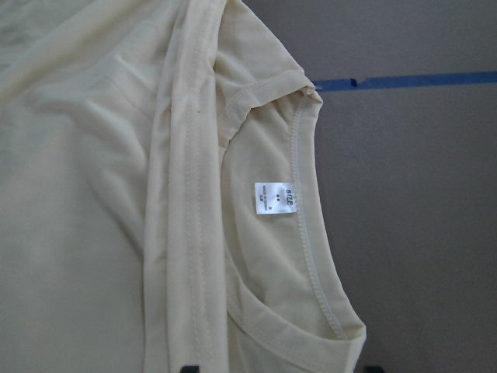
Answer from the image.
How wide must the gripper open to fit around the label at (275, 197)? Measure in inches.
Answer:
Just about 1 in.
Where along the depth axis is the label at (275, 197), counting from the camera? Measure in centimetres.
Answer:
About 22 cm.
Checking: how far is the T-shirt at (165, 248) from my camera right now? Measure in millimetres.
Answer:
I'd estimate 213 mm.
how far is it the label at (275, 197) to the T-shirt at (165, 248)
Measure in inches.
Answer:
~3 in
